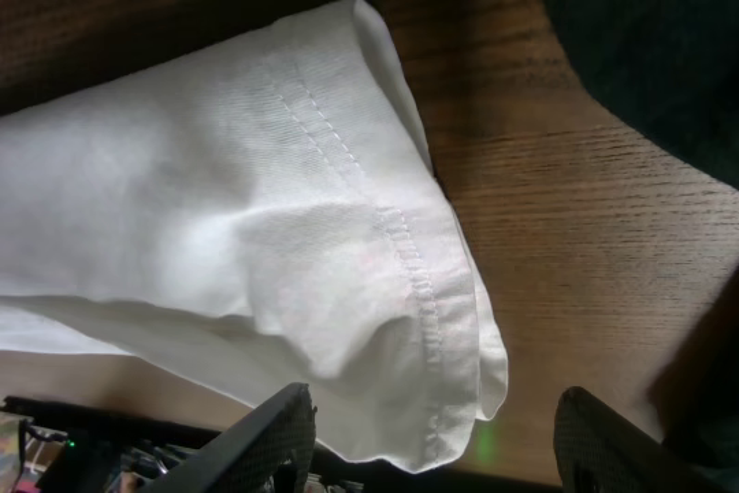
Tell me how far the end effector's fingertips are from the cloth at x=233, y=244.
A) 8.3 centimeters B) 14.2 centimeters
A
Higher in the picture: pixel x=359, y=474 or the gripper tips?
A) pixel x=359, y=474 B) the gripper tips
B
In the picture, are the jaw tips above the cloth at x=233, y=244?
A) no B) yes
A
